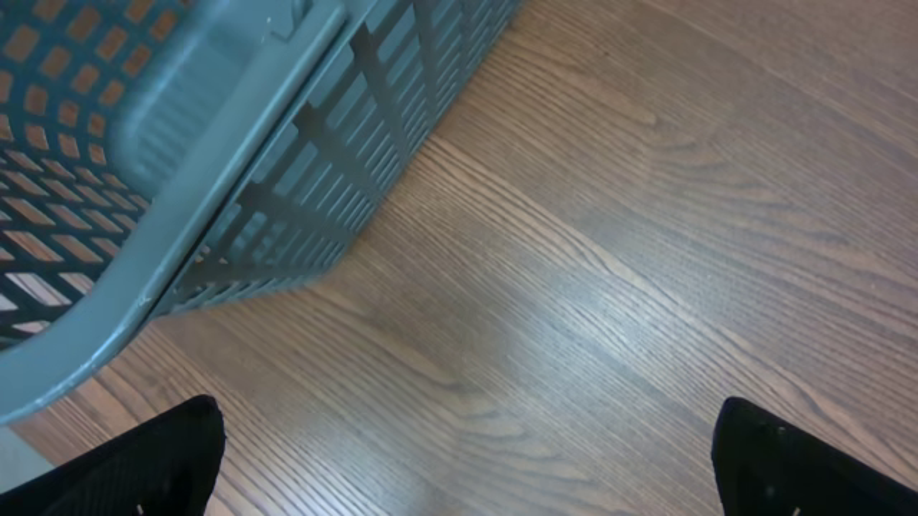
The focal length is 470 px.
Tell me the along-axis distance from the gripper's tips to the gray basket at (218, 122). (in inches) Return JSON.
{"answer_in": 2.9}
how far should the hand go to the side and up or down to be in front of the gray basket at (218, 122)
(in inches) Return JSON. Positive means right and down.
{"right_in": -2.9, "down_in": -1.9}
